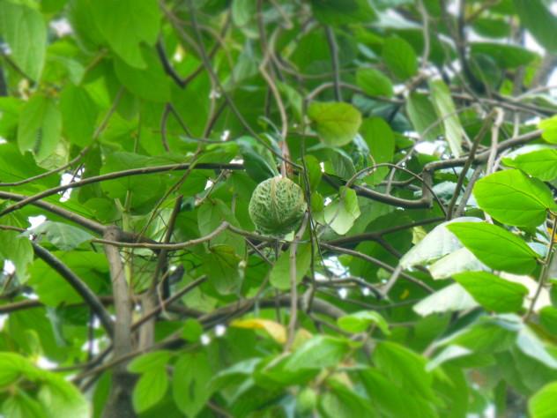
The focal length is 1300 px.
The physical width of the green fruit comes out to 0.3 feet.
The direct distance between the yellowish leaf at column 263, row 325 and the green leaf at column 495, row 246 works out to 1.1 feet.
